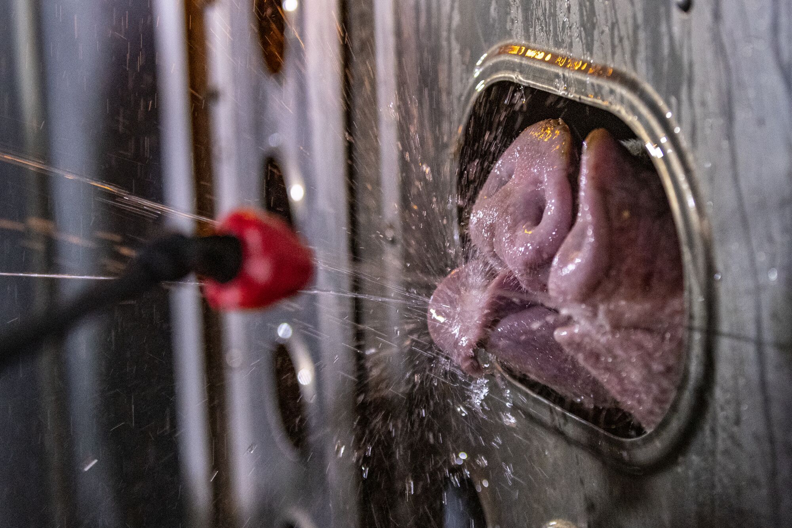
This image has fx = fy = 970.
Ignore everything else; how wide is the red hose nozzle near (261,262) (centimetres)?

3.8 cm

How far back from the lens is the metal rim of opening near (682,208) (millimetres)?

392 mm

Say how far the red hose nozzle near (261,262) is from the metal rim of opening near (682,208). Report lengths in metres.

0.170 m

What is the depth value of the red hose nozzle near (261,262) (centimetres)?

36.4 cm

